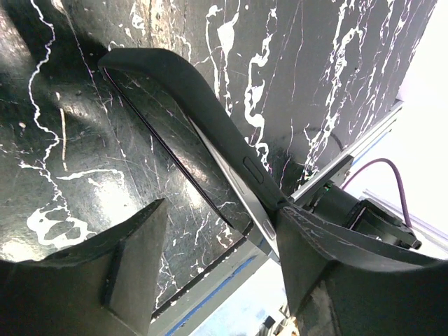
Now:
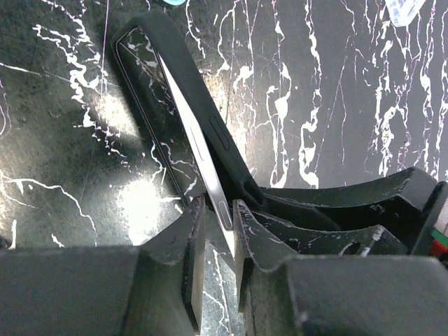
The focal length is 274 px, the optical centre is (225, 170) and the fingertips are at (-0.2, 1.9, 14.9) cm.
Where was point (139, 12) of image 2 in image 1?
out of view
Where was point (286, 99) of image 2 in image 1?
[233, 24]
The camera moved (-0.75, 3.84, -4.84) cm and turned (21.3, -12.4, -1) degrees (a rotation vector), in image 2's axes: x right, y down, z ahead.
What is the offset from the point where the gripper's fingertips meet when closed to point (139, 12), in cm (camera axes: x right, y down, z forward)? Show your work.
Same point in image 1: out of view, so can't triangulate
Depth by eye: about 16.4 cm
Right of the camera: about -5.2 cm
Down from the camera: about -9.6 cm
From the fingertips = (right, down, depth) - fingertips = (-5.2, -9.6, 16.4) - (-0.2, 1.9, 14.9) = (-5.0, -11.5, 1.5) cm
Would the fingertips close on that exact spot? no
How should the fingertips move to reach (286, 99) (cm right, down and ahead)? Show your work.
Same point in image 1: (233, 24)
Lens distortion: small
Without the rotation = (233, 24) rotated by (-21.3, 12.4, 1) degrees = (291, 136)
Parallax in y = 136 - 99 = 37 px
Pixels from centre = 136 - 170 = -34 px
Depth = (focal length * move down - pixels from centre * move ahead) / parallax = (274 * 3.84 - (-34) * (-4.84)) / 37 = (1052.16 - 164.56) / 37 = 887.6 / 37 = 24.0 cm
Right of the camera = (x - centre x) * depth / focal length = (286 - 225) * 24.0 / 274 = 5.3 cm
Down from the camera = (y - centre y) * depth / focal length = (99 - 170) * 24.0 / 274 = -6.2 cm
From the fingertips = (right, down, depth) - fingertips = (5.3, -6.2, 24.0) - (-0.2, 1.9, 14.9) = (5.5, -8.1, 9.1) cm
Would the fingertips close on that exact spot? no
